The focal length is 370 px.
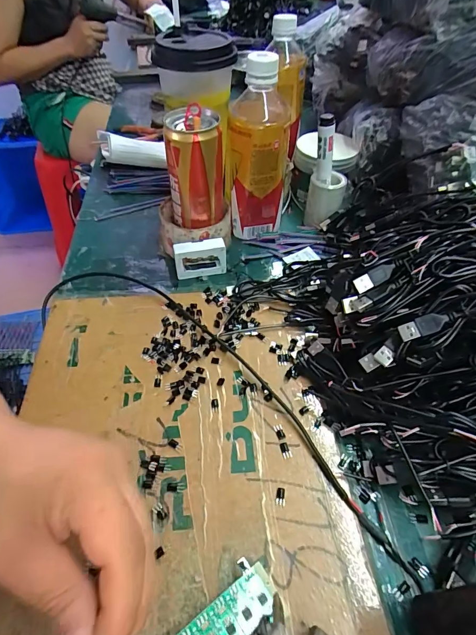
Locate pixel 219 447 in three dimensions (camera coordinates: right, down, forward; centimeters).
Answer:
(-1.5, 10.3, 29.1)

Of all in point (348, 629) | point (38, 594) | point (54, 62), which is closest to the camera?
point (38, 594)

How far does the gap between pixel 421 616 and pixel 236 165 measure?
1.337ft

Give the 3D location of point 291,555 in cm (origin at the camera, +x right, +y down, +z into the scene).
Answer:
(3.5, 15.8, 24.4)

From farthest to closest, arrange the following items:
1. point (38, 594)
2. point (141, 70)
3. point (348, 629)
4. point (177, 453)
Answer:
1. point (141, 70)
2. point (177, 453)
3. point (348, 629)
4. point (38, 594)

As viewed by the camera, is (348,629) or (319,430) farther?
(319,430)

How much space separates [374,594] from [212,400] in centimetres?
16.9

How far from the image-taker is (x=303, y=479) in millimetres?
275

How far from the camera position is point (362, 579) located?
236 mm

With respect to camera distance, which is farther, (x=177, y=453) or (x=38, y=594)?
(x=177, y=453)

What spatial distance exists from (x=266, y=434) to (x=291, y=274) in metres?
0.19

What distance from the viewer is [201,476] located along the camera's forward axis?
275 mm

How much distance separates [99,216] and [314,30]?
0.62 metres

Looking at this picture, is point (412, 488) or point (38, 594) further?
point (412, 488)

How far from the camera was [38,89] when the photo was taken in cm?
109.7

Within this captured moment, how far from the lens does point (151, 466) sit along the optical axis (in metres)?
0.28

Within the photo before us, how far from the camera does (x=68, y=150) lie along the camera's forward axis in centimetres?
114.0

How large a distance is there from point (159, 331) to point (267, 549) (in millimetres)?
209

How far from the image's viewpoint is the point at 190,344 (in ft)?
1.17

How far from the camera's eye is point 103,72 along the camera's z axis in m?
1.11

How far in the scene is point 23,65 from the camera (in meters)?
1.10

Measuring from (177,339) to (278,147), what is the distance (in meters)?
0.23

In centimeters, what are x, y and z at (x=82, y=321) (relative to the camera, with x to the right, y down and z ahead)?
(-15.9, 0.4, 37.3)
